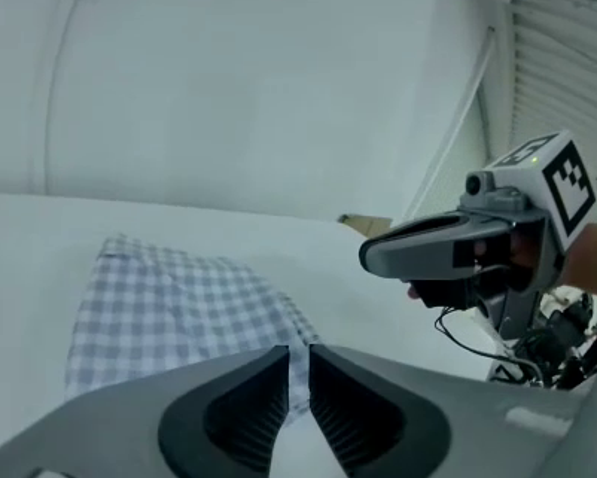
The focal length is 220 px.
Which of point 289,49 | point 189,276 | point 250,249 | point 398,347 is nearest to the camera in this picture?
point 189,276

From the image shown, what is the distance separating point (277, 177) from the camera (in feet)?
2.38

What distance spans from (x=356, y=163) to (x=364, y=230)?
49.1cm

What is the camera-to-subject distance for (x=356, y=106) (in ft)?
2.49

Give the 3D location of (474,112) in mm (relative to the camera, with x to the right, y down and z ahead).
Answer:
(2031, -1467, 1999)

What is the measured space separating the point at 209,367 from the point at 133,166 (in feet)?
1.77

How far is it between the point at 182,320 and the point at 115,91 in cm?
47.6

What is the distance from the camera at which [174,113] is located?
1.426 ft

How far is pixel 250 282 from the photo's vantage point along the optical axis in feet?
0.92

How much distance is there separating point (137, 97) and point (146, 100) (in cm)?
2.0

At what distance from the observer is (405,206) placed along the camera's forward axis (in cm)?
158.3

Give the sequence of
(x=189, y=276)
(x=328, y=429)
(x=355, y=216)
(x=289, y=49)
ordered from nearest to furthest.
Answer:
(x=328, y=429) < (x=189, y=276) < (x=289, y=49) < (x=355, y=216)

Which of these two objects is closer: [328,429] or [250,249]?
[328,429]

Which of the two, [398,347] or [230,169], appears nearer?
[398,347]

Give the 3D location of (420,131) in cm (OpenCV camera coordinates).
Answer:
(72.5, -63.9, 116.4)

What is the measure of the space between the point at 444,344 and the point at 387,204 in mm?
1139

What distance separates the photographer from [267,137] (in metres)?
0.62

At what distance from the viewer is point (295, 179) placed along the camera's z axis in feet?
2.55

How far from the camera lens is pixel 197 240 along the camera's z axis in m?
0.38

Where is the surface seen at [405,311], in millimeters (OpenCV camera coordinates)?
(212, 145, 409)

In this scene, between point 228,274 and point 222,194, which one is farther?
point 222,194

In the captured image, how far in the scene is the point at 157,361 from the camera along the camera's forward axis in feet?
0.55

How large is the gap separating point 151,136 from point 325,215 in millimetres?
747
